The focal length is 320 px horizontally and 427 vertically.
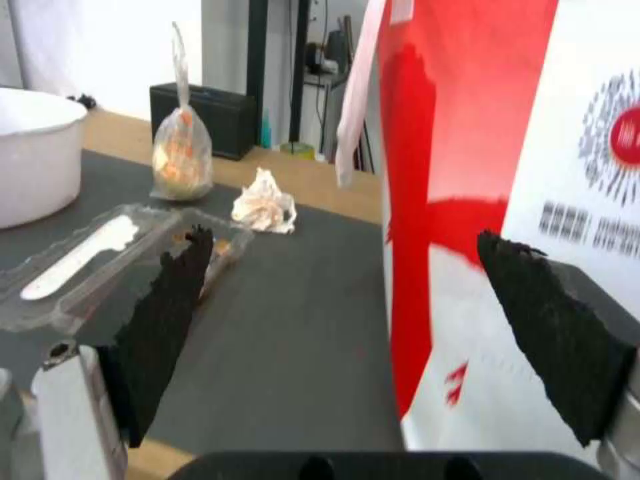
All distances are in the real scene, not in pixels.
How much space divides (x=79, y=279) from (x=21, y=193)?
0.136 metres

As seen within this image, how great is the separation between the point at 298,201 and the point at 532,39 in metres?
0.468

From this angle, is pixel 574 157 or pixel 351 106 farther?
pixel 351 106

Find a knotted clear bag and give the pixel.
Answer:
[179,157]

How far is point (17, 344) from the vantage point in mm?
276

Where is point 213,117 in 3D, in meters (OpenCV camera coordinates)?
(-0.236, -0.199, 0.704)

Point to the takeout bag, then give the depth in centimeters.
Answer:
[507,167], 16.6 centimeters

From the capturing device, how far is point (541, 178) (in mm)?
156

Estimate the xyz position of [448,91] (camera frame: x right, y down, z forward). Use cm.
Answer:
(7.1, -6.2, 18.2)

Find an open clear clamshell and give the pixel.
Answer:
(99, 257)

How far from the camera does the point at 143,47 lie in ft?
2.840

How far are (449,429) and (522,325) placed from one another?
117mm

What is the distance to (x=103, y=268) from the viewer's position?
354 mm

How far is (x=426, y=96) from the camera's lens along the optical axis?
0.194m

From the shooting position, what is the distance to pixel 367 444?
0.252 m

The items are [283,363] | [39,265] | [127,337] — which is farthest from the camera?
[39,265]

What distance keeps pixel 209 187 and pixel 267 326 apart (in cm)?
26.3

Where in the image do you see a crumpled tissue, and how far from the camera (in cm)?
(264, 205), 48.9 cm

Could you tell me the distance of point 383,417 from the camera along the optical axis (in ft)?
0.909

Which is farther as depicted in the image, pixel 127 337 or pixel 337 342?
pixel 337 342

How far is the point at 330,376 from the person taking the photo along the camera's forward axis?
30.2cm
